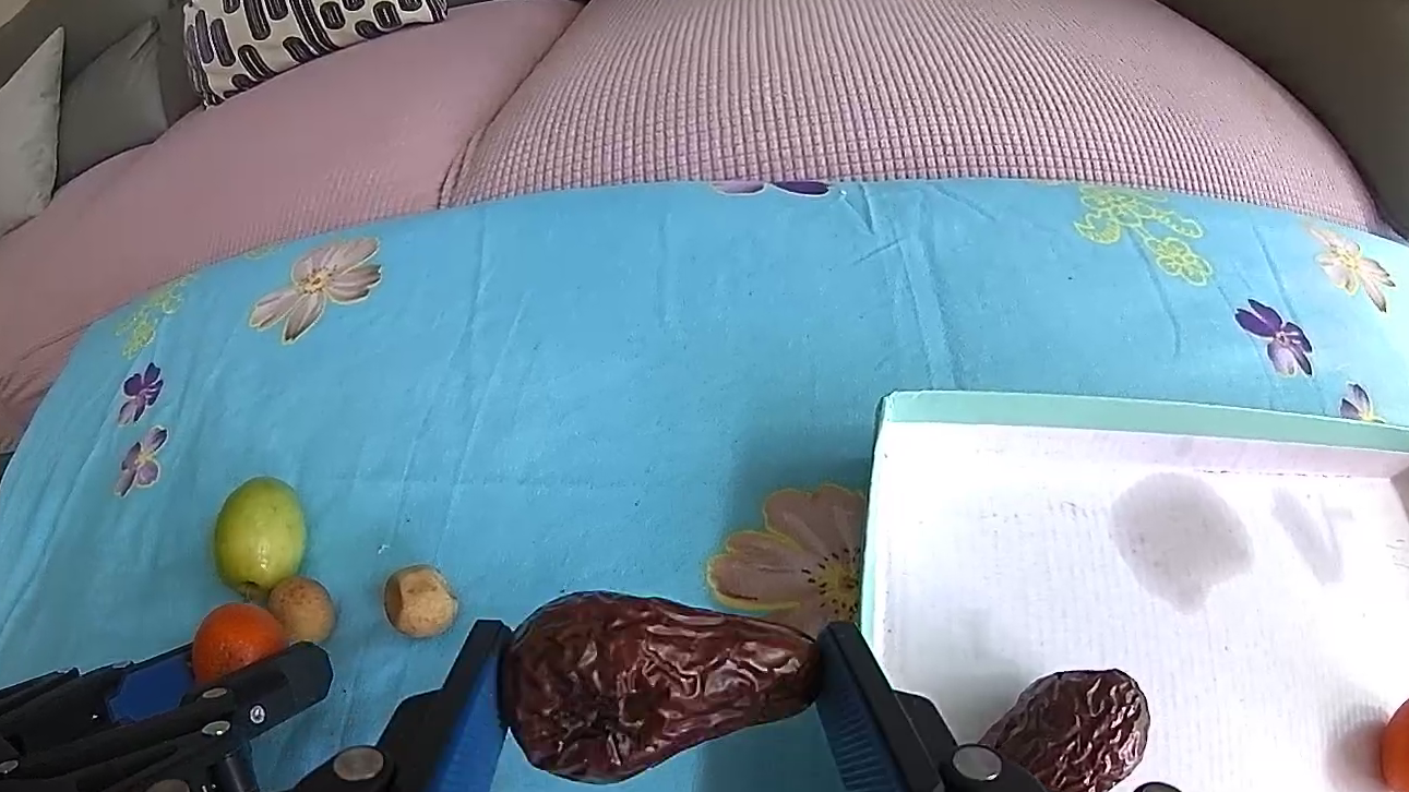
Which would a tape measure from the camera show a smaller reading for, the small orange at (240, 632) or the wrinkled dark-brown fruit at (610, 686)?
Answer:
the wrinkled dark-brown fruit
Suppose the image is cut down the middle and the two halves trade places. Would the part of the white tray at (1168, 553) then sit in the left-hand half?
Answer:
yes
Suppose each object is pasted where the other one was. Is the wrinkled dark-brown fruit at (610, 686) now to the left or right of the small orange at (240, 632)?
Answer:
left
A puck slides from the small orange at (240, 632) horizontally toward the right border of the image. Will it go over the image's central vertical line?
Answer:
yes
